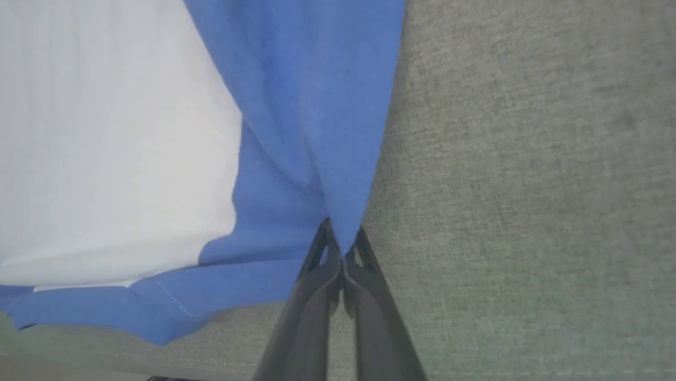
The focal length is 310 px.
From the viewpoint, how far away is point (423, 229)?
12.4 cm

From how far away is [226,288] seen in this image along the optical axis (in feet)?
0.513

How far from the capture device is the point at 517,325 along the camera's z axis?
0.117 m

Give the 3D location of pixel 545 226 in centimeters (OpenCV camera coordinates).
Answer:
(7.4, 1.3, 10.9)

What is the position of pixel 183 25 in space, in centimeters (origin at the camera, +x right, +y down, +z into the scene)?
(-7.3, -7.9, 14.3)

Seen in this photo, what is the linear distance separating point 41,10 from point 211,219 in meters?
0.175

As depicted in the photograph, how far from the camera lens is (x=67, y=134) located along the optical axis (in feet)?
0.611

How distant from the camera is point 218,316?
0.606 feet

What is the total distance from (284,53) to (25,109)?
0.675 feet

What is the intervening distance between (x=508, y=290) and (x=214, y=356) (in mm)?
176

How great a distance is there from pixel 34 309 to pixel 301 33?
0.879 feet

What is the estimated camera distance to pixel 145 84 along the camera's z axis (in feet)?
0.527

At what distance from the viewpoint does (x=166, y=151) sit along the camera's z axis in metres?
0.164

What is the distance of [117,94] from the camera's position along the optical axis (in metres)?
0.169

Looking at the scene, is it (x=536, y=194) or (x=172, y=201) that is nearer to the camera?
(x=536, y=194)

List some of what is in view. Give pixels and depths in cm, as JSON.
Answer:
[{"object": "stitched hem", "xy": [176, 302], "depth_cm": 16.7}]

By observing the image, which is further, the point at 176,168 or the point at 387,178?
the point at 176,168

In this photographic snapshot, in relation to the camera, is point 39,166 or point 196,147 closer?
point 196,147
